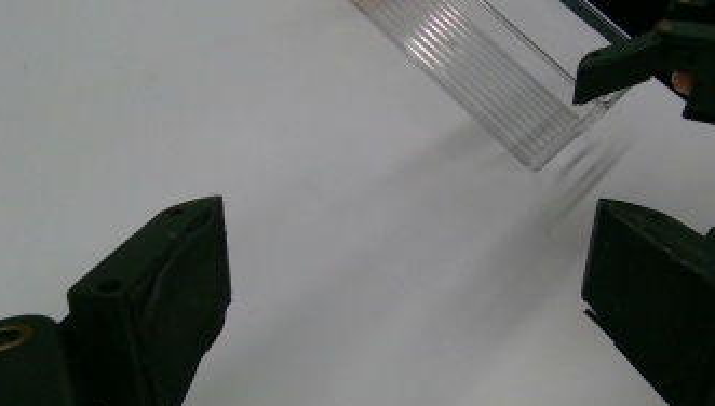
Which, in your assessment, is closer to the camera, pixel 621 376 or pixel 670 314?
pixel 670 314

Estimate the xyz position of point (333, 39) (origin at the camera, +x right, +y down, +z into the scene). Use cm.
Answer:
(-1.7, -12.3, 36.0)

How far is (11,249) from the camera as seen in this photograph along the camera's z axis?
8.57 inches

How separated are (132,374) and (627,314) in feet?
0.283

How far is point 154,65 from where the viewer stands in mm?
300

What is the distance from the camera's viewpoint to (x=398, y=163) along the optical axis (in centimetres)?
31.2

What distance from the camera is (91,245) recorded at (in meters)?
0.228

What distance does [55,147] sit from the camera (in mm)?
251

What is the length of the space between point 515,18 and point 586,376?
0.336 metres

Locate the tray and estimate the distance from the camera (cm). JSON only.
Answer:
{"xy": [471, 57], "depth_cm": 39.5}

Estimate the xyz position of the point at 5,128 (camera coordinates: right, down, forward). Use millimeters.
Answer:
(-181, -38, 250)

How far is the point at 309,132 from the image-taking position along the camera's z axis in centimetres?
30.5

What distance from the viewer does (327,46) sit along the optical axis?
35.5 cm

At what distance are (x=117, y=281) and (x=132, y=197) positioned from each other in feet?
0.641

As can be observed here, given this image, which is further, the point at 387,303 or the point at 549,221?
the point at 549,221

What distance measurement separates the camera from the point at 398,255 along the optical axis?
27.3cm

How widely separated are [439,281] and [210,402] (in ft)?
0.450

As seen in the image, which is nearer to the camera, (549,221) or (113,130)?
(113,130)
